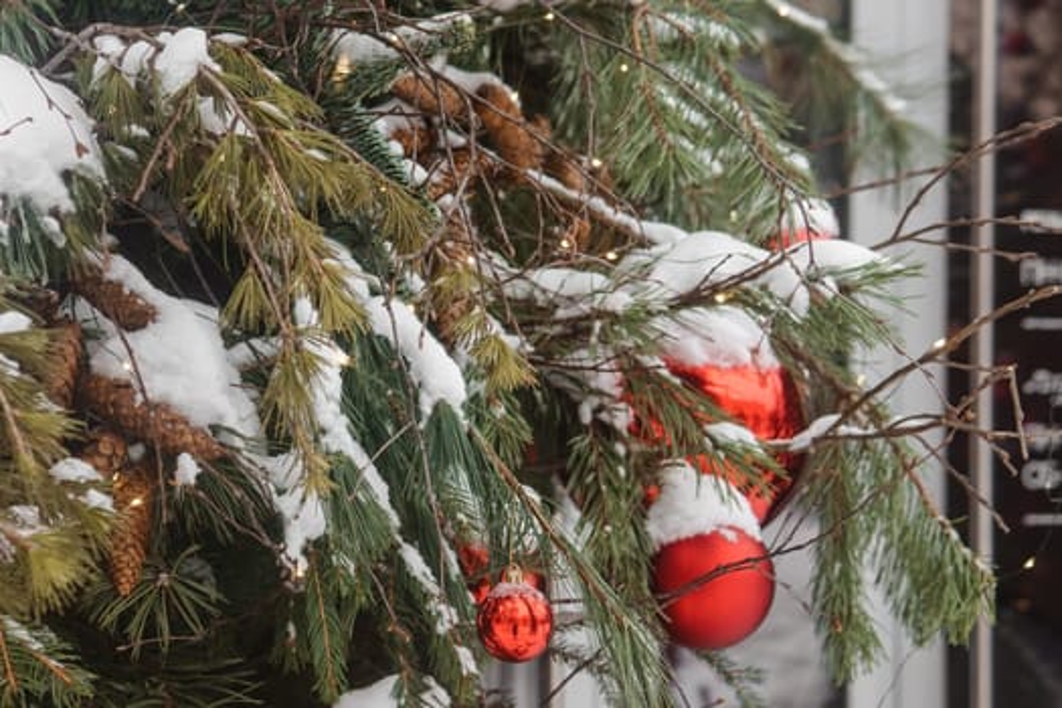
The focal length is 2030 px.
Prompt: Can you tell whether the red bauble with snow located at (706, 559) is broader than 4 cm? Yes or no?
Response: Yes.

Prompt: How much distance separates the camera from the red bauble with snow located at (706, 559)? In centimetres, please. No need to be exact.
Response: ~173 cm.

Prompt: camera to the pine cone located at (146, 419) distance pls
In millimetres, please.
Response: ~1468 mm.

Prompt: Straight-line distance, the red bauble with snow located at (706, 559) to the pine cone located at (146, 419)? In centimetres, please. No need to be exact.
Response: ~52 cm.

